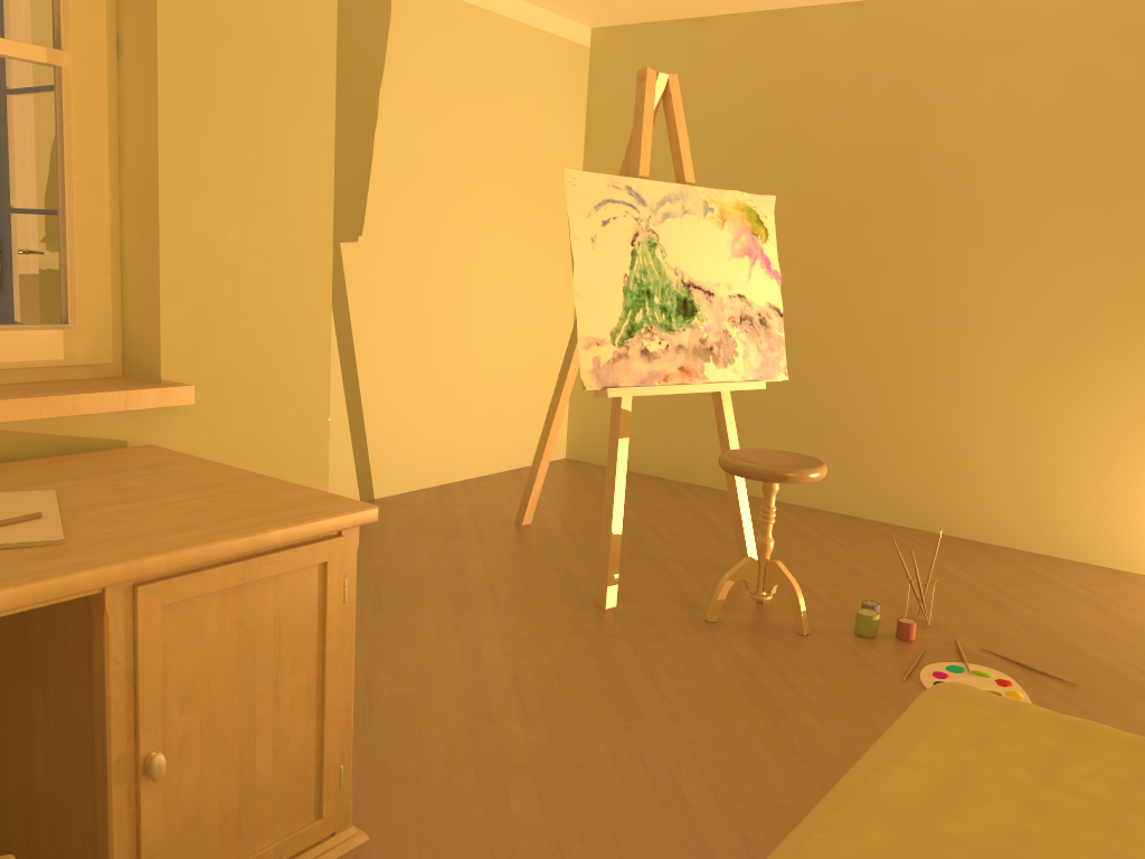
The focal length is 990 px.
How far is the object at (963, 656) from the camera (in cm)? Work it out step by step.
Edge pixels: (956, 639), (969, 675)
Actual size ≈ 11.9 cm
Size in the image = √((969 - 956)² + (675 - 639)²) = 38 px
Distance = focal length × actual size / size in the image = 990 × 11.9 / 38 = 310.0 cm
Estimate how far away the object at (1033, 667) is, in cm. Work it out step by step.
Edge pixels: (981, 649), (1077, 685)
Actual size ≈ 31.5 cm
Size in the image = √((1077 - 981)² + (685 - 649)²) = 103 px
Distance = focal length × actual size / size in the image = 990 × 31.5 / 103 = 302.8 cm
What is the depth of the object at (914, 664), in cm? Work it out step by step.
Edge pixels: (925, 648), (902, 680)
Actual size ≈ 12.0 cm
Size in the image = √((925 - 902)² + (680 - 648)²) = 39 px
Distance = focal length × actual size / size in the image = 990 × 12.0 / 39 = 304.6 cm
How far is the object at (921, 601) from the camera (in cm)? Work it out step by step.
Edge pixels: (935, 580), (928, 625)
Actual size ≈ 15.4 cm
Size in the image = √((935 - 928)² + (625 - 580)²) = 46 px
Distance = focal length × actual size / size in the image = 990 × 15.4 / 46 = 331.4 cm
